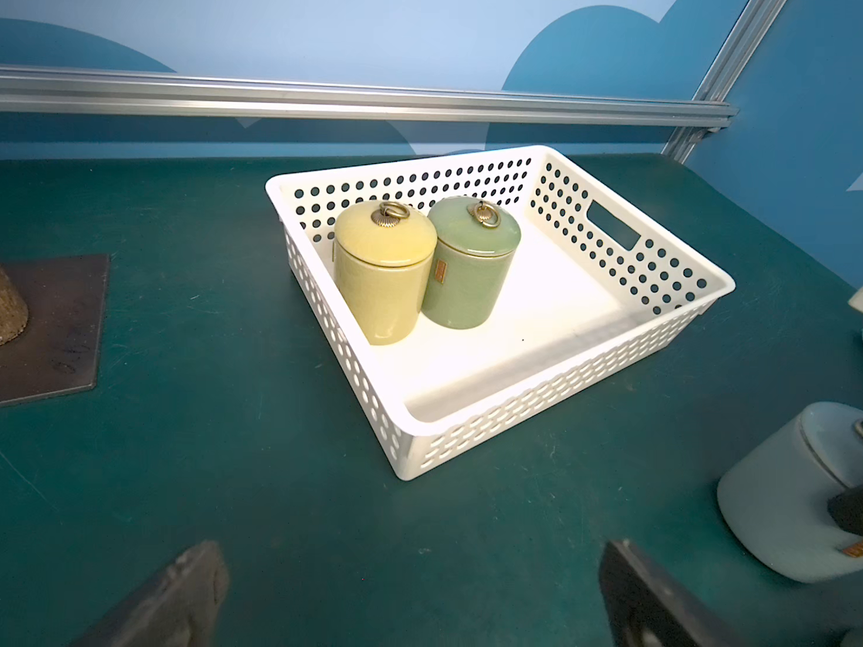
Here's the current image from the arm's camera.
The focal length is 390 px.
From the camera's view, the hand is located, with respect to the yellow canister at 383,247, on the right.
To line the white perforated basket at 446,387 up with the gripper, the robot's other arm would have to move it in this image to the left.
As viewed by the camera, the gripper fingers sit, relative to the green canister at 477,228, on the left.
